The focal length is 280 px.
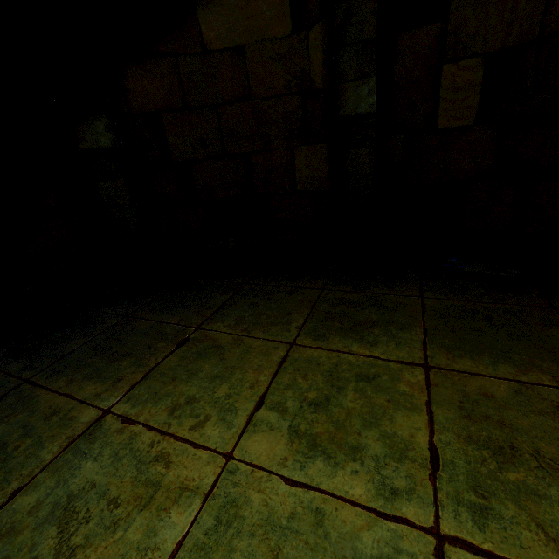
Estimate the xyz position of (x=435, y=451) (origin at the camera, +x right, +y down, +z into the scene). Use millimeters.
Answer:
(894, 985, 1604)

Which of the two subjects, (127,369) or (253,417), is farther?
(127,369)

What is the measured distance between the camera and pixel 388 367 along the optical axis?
2.23 metres

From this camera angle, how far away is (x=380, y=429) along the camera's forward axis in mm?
1763

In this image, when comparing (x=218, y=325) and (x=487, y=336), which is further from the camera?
(x=218, y=325)

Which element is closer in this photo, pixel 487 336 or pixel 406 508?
pixel 406 508

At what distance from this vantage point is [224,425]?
6.30ft

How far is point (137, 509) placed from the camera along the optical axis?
59.5 inches

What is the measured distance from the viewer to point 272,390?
215 cm

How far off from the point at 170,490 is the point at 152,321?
207 cm

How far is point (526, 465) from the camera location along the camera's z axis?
1484 mm

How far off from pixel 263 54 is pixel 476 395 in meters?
4.33

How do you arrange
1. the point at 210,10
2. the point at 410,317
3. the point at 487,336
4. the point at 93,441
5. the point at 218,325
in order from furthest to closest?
the point at 210,10 > the point at 218,325 > the point at 410,317 > the point at 487,336 > the point at 93,441

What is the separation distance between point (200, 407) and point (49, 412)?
124 cm

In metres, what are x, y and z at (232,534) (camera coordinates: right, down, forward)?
(-0.23, 1.24, 1.36)

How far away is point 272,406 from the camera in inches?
79.4

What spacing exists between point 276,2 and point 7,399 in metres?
5.02

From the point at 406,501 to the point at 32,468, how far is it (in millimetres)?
2263

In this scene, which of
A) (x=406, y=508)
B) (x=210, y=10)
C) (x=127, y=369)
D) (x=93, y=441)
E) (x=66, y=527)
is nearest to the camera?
(x=406, y=508)

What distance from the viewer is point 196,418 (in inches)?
78.7

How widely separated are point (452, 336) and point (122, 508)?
2.66 meters

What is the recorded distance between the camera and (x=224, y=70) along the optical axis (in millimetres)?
3680

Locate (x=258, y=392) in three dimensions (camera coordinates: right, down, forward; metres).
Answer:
(-0.16, 0.87, 2.15)
